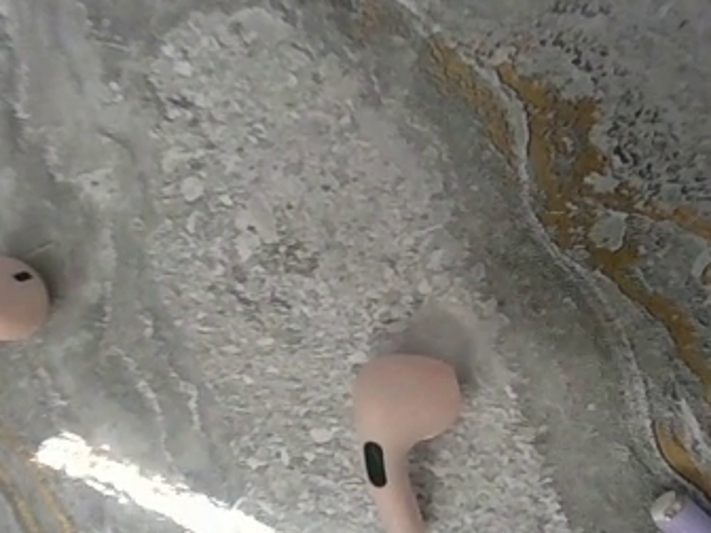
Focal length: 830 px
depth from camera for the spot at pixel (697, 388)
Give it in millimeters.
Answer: The z-distance from the camera to the spot at pixel (697, 388) is 120 millimeters.
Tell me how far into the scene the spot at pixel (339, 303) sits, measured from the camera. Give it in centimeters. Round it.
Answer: The depth of the spot at pixel (339, 303) is 13 centimeters.
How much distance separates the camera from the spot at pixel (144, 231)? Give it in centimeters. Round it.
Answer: The spot at pixel (144, 231) has a depth from the camera of 14 centimeters.
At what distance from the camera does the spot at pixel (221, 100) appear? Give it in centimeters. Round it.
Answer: The spot at pixel (221, 100) lies at roughly 13 centimeters from the camera.
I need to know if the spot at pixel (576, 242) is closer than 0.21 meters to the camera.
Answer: yes
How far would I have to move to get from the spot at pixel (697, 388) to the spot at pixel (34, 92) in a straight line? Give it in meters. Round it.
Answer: Taking depth into account, the spot at pixel (697, 388) and the spot at pixel (34, 92) are 0.12 meters apart.
